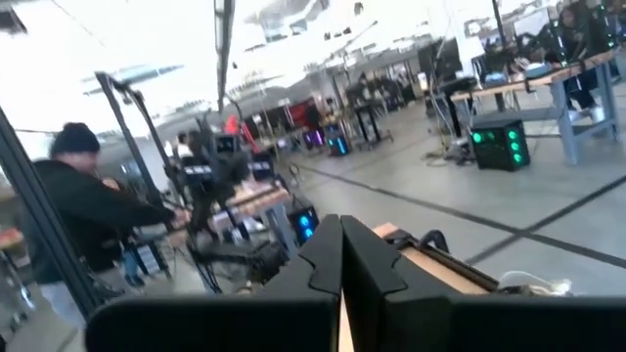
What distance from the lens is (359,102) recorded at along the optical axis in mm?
5599

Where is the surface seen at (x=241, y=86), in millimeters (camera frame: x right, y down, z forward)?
(-1131, -1431, 5123)

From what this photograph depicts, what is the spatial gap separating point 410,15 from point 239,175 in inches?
221.99

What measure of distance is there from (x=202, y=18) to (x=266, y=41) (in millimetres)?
1154

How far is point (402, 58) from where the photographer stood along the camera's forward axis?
18.157ft

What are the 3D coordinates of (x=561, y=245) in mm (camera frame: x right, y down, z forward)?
(1523, 430, 1911)

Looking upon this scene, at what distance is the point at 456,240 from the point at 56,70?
4.731 m

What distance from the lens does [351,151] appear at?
593.6cm

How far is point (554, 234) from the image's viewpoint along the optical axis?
2.052 metres

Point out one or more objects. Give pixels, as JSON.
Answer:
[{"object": "person", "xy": [89, 209]}]

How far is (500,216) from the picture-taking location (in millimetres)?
2492

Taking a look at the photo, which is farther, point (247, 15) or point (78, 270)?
point (247, 15)

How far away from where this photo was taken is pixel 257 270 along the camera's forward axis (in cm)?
74.8

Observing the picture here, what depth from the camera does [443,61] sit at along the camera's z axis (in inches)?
164.00

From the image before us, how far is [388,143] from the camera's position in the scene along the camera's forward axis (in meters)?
6.042

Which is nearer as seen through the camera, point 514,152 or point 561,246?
point 561,246

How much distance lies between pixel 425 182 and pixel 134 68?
4115 millimetres

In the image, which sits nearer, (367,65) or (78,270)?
(78,270)
